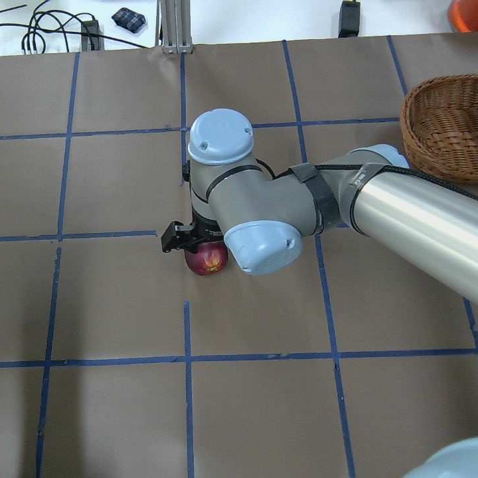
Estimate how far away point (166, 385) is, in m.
0.770
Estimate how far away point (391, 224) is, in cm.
43.6
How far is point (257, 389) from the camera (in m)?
0.762
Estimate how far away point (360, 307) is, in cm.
80.6
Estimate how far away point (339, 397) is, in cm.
74.7
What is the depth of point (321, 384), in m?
0.757
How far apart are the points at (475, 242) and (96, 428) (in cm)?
61.0
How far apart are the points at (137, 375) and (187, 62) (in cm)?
68.8
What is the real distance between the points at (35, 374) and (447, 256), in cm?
65.7
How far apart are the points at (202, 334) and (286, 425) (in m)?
0.196
